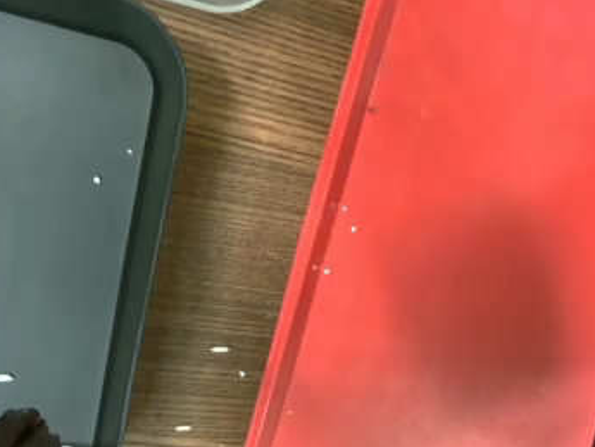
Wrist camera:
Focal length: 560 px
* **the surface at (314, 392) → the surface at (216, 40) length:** 14.3 cm.
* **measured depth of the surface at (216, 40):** 19.5 cm.
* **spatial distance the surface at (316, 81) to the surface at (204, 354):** 11.2 cm.
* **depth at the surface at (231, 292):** 21.6 cm.
